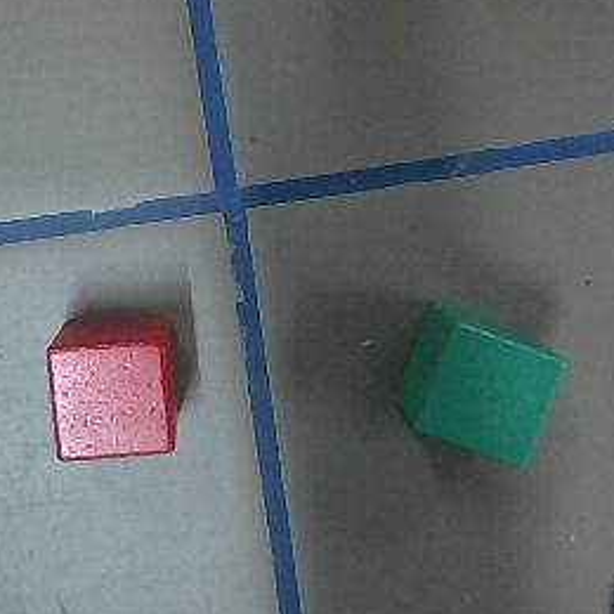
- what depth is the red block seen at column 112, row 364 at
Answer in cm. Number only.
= 45
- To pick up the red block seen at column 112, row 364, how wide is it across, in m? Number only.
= 0.05
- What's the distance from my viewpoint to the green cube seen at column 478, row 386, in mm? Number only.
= 443
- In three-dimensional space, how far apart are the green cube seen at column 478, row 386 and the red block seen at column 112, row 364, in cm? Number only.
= 15
